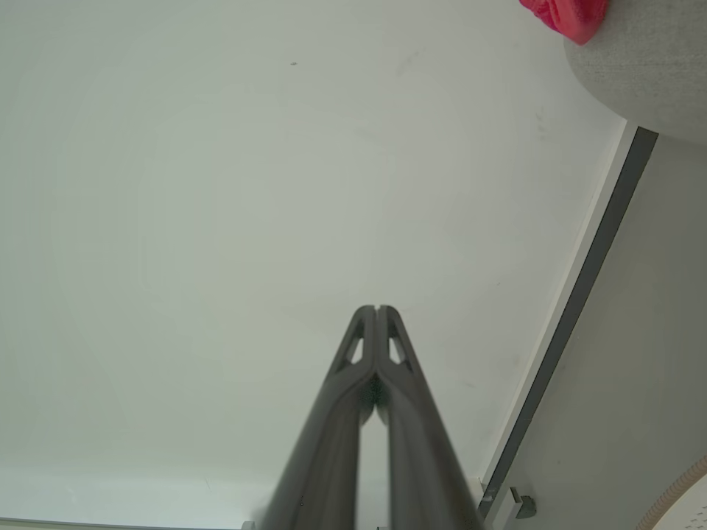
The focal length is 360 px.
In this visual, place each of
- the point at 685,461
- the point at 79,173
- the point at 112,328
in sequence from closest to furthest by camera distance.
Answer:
the point at 685,461 → the point at 79,173 → the point at 112,328

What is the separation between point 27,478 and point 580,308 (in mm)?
1466

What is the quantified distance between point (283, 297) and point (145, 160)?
0.31 m

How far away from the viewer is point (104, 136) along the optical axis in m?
0.58

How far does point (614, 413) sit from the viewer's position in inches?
23.32

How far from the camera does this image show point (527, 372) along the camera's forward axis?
785mm

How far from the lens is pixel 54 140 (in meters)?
0.58

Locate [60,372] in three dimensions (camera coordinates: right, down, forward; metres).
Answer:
(-0.629, 0.231, 0.786)

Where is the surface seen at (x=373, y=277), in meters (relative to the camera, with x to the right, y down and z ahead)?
(0.038, 0.025, 0.684)

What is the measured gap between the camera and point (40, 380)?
0.80 metres

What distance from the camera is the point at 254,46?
523 millimetres

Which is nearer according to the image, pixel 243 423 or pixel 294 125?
pixel 294 125

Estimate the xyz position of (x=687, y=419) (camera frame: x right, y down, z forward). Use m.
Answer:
(0.481, 0.222, 0.452)

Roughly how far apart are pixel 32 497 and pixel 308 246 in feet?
3.74

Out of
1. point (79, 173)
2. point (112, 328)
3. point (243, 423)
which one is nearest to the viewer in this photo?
point (79, 173)

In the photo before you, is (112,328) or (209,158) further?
(112,328)

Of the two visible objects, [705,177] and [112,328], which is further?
[112,328]

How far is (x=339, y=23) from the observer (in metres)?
0.51

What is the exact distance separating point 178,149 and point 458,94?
1.423 ft

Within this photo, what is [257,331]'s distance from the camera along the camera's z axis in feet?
2.44

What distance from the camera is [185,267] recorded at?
678mm

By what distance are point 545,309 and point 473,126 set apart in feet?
1.31

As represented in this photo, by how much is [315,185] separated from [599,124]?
1.529 ft
